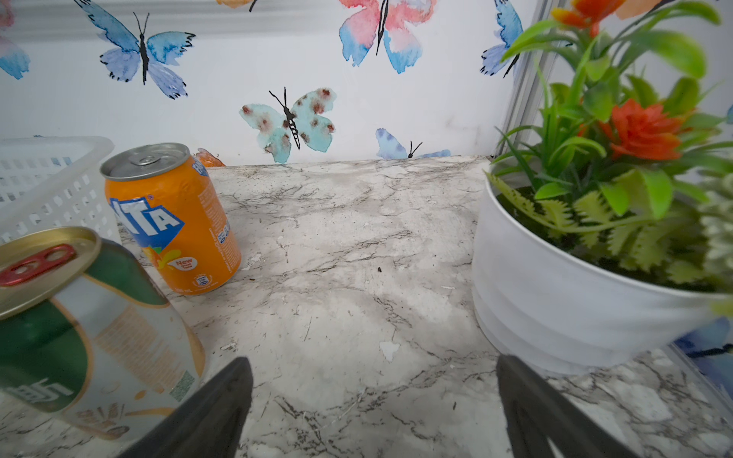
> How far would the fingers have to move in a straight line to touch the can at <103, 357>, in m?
around 0.126 metres
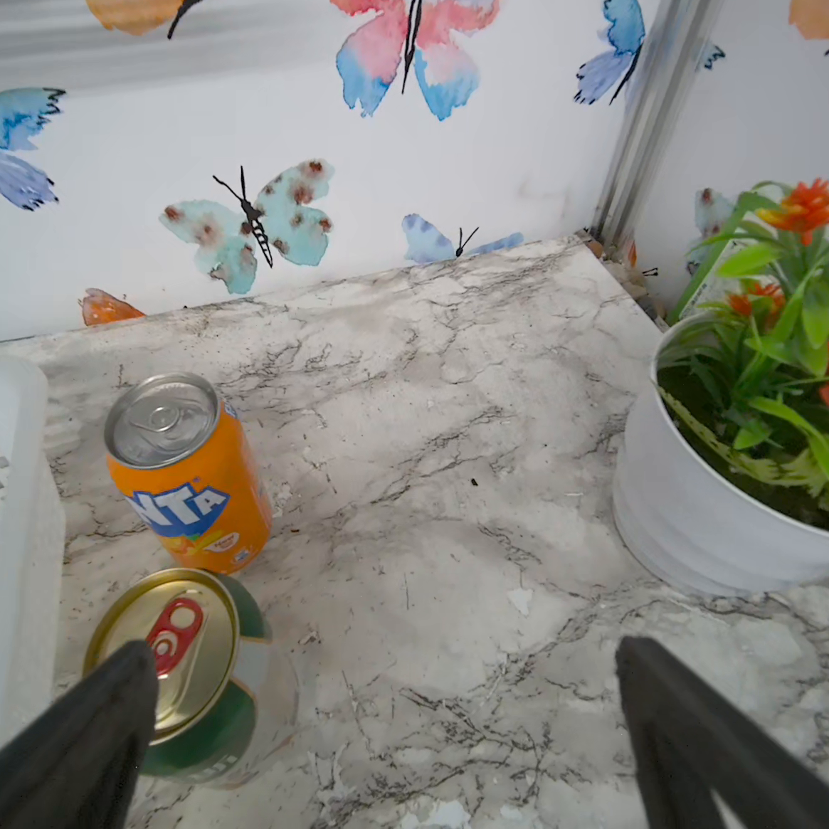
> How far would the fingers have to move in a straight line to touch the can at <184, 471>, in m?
around 0.152 metres
